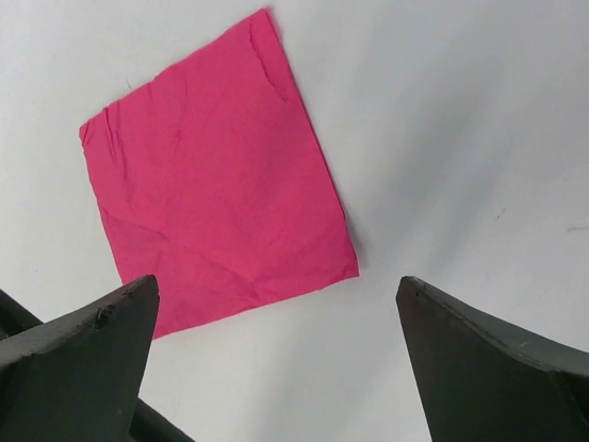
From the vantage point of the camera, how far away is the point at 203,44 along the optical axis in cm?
31.4

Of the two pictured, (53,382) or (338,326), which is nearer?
(53,382)

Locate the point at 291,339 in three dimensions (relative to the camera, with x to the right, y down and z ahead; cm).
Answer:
(-0.3, 9.0, 31.5)

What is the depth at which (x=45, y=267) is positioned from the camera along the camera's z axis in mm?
398

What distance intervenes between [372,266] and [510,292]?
0.087 meters

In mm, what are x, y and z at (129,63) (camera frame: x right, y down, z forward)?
(-135, -129, 339)

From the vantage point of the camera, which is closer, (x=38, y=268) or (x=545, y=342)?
(x=545, y=342)

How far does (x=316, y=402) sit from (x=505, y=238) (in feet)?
0.587

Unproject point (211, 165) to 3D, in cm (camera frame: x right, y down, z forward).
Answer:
(-6.4, -4.2, 32.0)

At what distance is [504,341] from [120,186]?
0.327 m

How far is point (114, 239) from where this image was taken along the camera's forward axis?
0.354 m

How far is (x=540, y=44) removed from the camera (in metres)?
0.244

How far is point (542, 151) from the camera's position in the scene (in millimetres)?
248

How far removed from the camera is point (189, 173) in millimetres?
327

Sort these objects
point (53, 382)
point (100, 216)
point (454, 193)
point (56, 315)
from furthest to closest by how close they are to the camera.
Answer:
point (56, 315) > point (100, 216) > point (454, 193) > point (53, 382)

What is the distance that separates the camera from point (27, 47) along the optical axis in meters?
0.375

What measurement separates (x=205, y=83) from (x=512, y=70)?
0.206 metres

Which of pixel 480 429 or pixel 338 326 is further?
pixel 338 326

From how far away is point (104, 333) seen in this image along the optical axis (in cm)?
10.3

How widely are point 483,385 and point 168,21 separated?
33.1 centimetres

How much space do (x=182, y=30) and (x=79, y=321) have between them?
0.281 meters

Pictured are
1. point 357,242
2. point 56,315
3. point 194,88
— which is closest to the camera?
point 357,242

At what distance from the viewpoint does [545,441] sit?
0.068 metres
